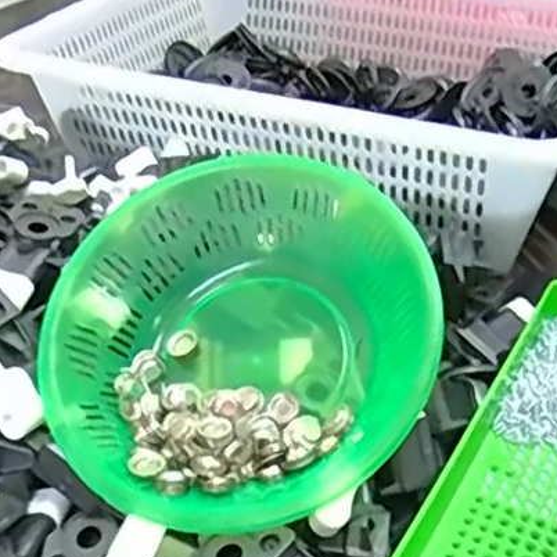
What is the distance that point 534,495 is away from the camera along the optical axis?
0.363 meters

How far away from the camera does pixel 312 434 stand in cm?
33.3

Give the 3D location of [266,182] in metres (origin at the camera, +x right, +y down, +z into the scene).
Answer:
(-0.005, -0.043, 0.365)

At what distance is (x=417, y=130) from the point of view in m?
0.439

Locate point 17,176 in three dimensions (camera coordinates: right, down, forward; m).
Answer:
(-0.143, -0.056, 0.453)

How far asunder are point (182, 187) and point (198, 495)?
0.453 feet

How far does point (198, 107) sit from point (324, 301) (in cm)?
18.7

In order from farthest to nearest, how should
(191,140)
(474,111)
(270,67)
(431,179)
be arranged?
(270,67) > (474,111) > (191,140) > (431,179)

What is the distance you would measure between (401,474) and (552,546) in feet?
0.235

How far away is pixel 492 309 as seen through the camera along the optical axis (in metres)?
0.465

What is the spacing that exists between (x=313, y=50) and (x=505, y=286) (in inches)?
13.58

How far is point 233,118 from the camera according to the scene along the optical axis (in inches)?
19.38

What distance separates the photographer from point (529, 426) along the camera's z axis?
392 millimetres

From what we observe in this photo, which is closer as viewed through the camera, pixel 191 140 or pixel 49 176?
pixel 49 176

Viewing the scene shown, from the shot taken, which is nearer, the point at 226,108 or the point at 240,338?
the point at 240,338

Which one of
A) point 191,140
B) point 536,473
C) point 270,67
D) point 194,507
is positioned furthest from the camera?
point 270,67

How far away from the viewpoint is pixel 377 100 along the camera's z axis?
67.5 centimetres

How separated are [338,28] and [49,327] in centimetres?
46.8

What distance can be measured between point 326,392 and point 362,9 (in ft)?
1.467

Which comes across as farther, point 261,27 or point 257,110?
point 261,27

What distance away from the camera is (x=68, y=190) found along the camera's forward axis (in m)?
0.471

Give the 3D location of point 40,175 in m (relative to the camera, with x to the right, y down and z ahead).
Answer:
(-0.135, -0.059, 0.471)

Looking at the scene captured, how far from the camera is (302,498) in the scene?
0.981 ft
